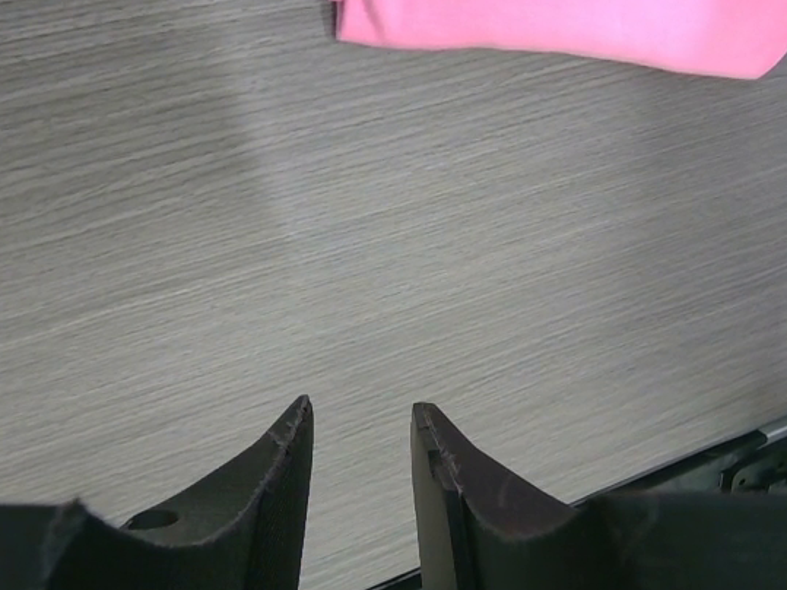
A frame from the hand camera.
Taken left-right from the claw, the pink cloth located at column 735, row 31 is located 177 mm right.
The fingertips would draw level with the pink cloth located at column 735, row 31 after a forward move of 204 mm.
